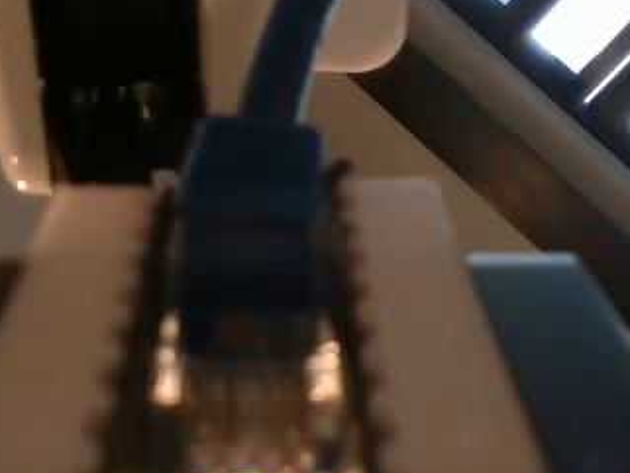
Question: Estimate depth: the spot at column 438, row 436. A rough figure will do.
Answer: It's 8 centimeters away.

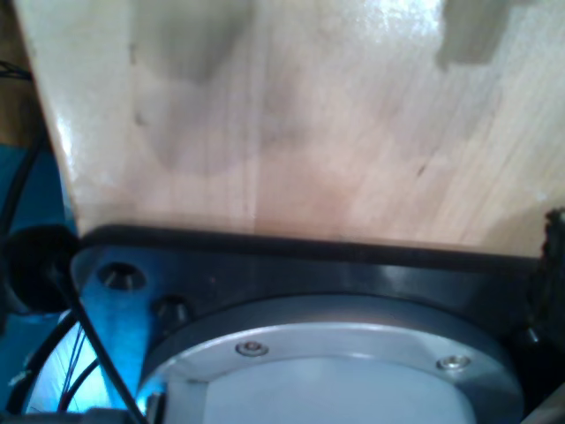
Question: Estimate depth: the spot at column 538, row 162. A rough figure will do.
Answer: It's 11 centimeters away.

